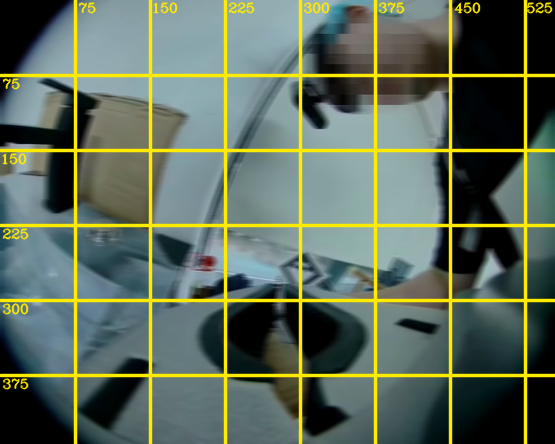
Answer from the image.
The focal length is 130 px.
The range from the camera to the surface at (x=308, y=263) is 210 millimeters.
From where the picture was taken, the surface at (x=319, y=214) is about 567 millimeters away.
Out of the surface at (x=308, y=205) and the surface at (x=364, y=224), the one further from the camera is the surface at (x=364, y=224).
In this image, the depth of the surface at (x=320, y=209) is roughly 561 millimeters.
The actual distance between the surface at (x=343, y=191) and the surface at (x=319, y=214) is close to 174 millimeters.
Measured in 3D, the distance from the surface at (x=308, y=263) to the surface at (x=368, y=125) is 807 millimeters.
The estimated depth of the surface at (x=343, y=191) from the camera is 582 millimeters.
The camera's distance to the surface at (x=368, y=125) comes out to 536 millimeters.
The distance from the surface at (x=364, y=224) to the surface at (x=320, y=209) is 374 millimeters.
